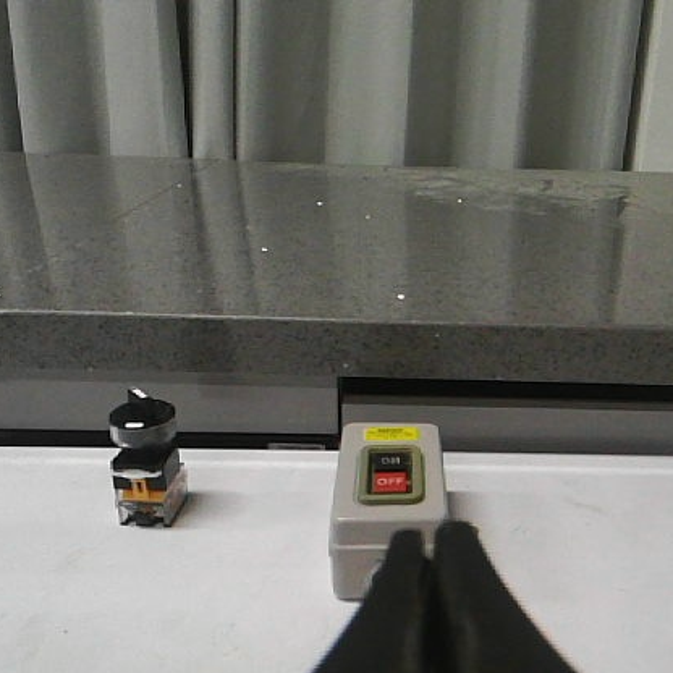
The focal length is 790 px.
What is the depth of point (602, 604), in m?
0.404
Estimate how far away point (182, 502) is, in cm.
46.8
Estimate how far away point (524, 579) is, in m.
0.420
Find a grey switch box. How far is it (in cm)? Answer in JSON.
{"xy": [389, 489], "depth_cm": 40.0}
